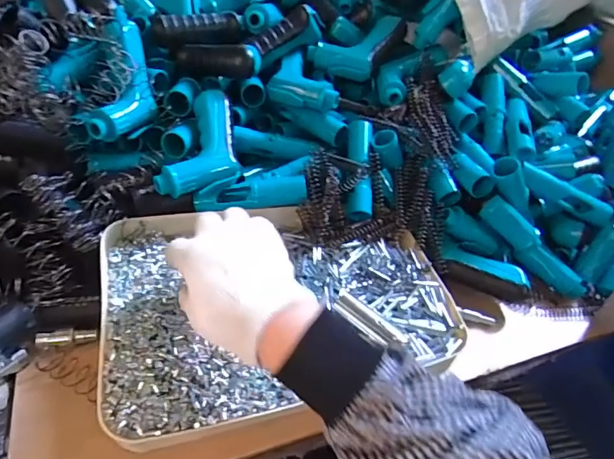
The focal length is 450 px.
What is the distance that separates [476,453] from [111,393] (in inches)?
10.14

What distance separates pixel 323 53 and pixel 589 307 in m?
0.46

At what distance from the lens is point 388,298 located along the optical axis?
450mm

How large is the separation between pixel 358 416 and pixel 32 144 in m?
0.45

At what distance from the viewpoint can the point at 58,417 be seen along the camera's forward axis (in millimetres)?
366

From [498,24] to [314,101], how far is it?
0.924ft

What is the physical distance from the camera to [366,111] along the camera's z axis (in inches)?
22.93

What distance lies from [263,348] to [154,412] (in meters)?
0.11

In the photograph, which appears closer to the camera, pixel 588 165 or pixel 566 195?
pixel 566 195

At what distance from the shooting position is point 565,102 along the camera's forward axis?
630 millimetres

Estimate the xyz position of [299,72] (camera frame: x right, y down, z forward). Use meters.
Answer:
(-0.009, -0.202, 0.577)

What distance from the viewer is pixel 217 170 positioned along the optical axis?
45.7 centimetres

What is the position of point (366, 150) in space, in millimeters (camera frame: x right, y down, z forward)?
(72, -95, 536)

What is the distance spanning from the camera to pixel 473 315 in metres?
0.50

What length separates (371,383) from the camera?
27.3cm

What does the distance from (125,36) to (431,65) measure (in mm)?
382

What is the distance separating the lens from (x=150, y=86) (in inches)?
19.48

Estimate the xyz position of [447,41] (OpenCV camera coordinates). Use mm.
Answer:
(215, -288, 684)

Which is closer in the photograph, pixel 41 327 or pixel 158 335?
pixel 158 335

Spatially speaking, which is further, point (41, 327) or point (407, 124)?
point (407, 124)

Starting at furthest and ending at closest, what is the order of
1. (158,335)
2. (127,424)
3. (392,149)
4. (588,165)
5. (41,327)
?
(588,165), (392,149), (41,327), (158,335), (127,424)

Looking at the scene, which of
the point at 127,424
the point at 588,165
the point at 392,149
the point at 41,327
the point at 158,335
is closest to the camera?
the point at 127,424

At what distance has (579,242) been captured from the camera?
555mm
